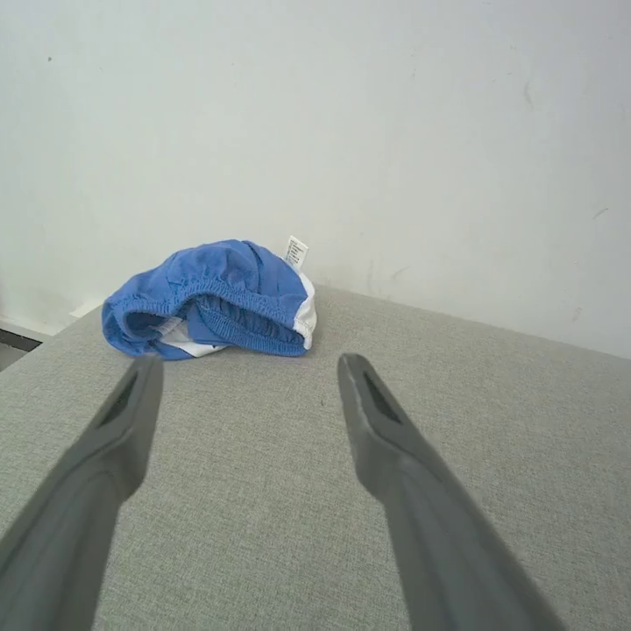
Question: Please tell me how long the garment is. [mm] Leave out the unit.
Answer: 178

Question: open gripper how much for the garment? [mm] Leave out the unit.
Answer: 91

